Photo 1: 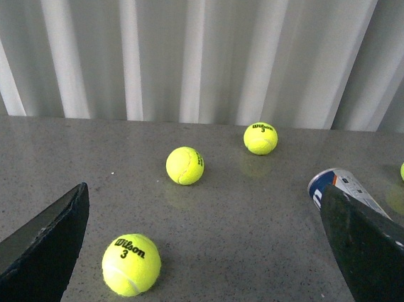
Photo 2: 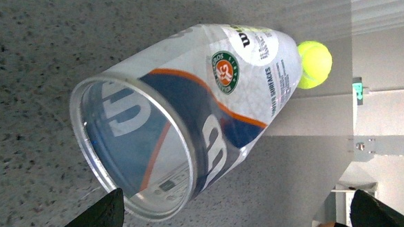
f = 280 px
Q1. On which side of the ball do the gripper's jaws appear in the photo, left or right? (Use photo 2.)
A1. Left.

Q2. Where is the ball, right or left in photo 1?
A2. Left.

